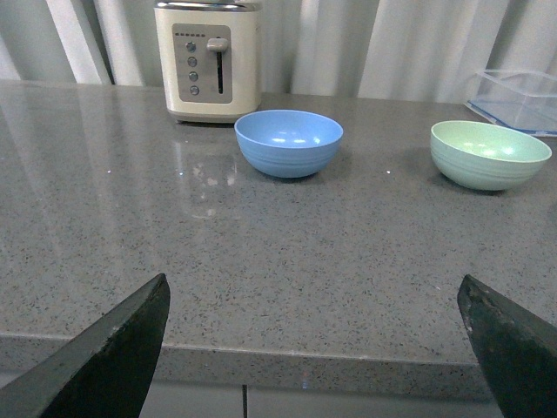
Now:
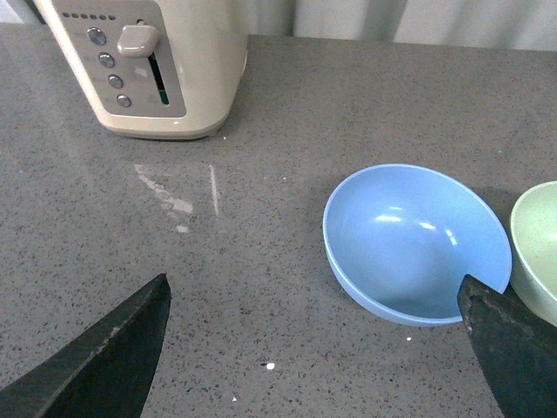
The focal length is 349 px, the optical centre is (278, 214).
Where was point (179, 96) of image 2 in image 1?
[230, 87]
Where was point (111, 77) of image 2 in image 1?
[191, 73]
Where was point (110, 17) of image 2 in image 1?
[202, 35]
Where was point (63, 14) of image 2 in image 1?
[175, 34]
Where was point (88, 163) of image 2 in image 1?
[160, 133]
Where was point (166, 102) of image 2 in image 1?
[221, 91]
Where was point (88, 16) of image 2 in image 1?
[189, 35]
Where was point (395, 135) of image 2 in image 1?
[363, 129]
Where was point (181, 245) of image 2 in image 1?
[231, 161]
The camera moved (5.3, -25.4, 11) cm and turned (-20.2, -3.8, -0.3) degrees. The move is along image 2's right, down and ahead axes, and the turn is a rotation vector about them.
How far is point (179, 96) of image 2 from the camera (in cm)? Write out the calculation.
Same point in image 1: (230, 87)
Lens distortion: small
Corrected for the turn = (230, 87) rotated by (20.2, 3.8, 0.3) degrees = (247, -79)
Parallax in y = -79 - 96 = -175 px
Pixels from centre = -79 - 214 = -293 px
Depth = (focal length * move down - pixels from centre * move ahead) / parallax = (349 * (-25.4) - (-293) * 11) / (-175) = (-8864.6 - (-3223)) / (-175) = -5641.6 / (-175) = 32.2 cm
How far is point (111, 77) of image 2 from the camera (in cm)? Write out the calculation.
Same point in image 1: (191, 73)
Lens distortion: small
Corrected for the turn = (191, 73) rotated by (20.2, 3.8, 0.3) degrees = (198, -99)
Parallax in y = -99 - 77 = -176 px
Pixels from centre = -99 - 214 = -313 px
Depth = (focal length * move down - pixels from centre * move ahead) / parallax = (349 * (-25.4) - (-313) * 11) / (-176) = (-8864.6 - (-3443)) / (-176) = -5421.6 / (-176) = 30.8 cm
